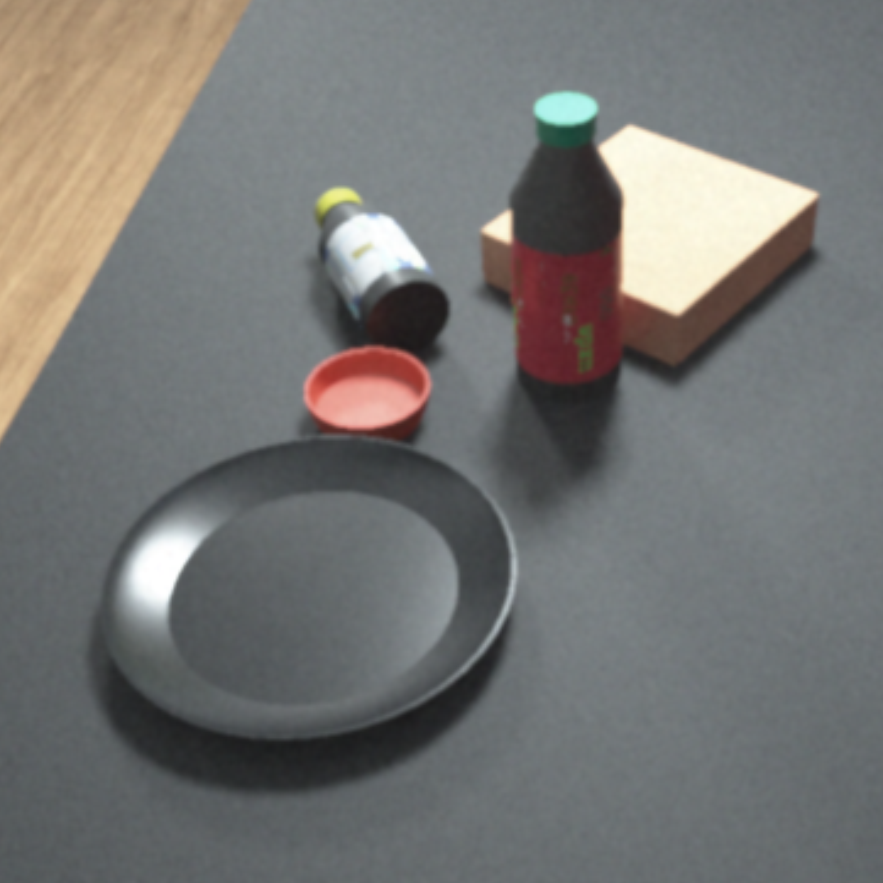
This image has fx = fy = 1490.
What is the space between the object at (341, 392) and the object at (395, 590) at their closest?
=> 5 mm
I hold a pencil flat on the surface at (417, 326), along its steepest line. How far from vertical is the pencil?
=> 0 deg
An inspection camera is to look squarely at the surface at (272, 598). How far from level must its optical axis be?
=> 90 deg
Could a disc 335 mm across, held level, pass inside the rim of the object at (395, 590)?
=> No
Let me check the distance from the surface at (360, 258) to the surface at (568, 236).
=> 153 mm
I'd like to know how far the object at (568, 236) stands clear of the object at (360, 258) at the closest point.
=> 42 mm
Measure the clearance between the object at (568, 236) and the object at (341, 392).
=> 51 mm
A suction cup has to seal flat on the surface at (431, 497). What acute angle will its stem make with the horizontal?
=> 66 deg
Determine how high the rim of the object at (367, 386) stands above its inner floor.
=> 15 mm
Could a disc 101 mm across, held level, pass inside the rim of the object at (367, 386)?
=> No
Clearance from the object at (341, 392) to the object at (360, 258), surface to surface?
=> 10 mm
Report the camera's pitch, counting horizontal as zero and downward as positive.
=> 41 deg
